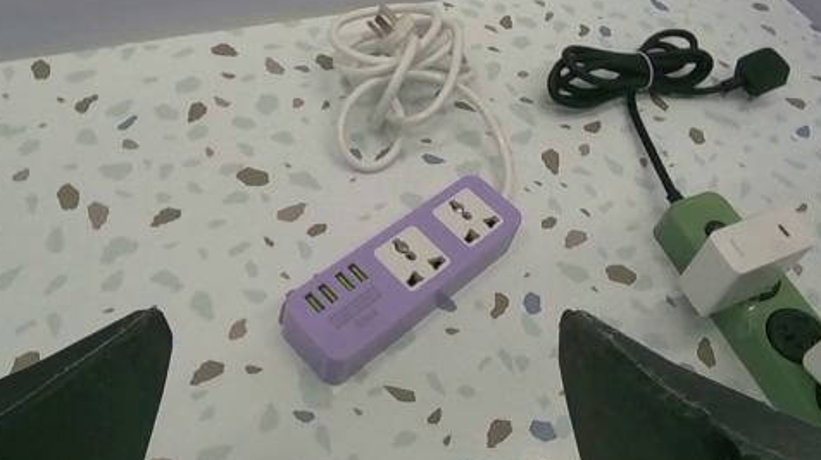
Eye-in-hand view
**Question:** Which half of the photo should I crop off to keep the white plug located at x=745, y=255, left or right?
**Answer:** Left.

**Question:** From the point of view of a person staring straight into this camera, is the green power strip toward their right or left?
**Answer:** Left.

